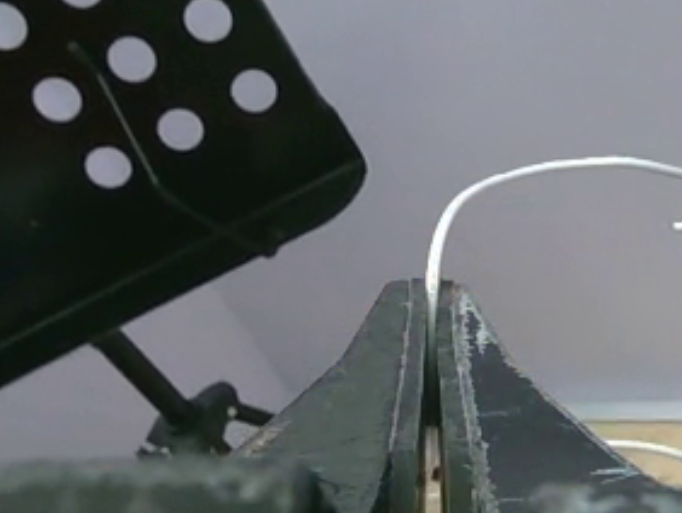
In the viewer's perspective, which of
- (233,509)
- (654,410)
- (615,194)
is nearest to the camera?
(233,509)

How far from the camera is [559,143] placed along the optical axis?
69.8cm

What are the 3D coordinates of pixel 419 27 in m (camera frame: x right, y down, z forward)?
(0.057, -0.165, 0.675)

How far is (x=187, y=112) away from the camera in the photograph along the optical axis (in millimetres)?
484

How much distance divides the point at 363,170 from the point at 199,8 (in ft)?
0.377

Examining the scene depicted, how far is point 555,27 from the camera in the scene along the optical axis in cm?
62.6

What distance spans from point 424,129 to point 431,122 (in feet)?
0.040

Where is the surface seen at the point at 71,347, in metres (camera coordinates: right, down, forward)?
(-0.142, 0.047, 0.529)

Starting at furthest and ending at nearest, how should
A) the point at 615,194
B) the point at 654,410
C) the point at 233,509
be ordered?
1. the point at 654,410
2. the point at 615,194
3. the point at 233,509

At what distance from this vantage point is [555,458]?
3.10 inches

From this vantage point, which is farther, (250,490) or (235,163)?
(235,163)

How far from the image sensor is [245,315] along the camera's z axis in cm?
105.1

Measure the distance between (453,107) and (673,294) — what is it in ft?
0.780

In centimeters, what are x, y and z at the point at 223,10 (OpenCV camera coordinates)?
(-5.6, -11.8, 45.9)

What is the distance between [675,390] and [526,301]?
6.27 inches

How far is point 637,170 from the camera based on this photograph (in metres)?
0.684

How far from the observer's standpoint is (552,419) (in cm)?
8.9

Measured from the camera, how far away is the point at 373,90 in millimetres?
737

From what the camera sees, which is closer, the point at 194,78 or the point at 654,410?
the point at 194,78

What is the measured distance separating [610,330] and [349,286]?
25.7 centimetres

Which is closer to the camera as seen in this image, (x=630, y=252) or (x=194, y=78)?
(x=194, y=78)

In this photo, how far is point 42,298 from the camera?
1.740 feet

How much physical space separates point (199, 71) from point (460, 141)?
12.18 inches
